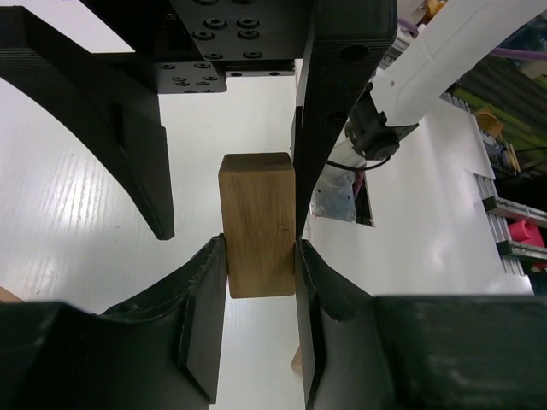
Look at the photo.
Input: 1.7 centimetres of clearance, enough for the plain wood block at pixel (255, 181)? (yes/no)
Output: no
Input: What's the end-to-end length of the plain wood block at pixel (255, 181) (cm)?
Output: The span of the plain wood block at pixel (255, 181) along its longest direction is 6.4 centimetres.
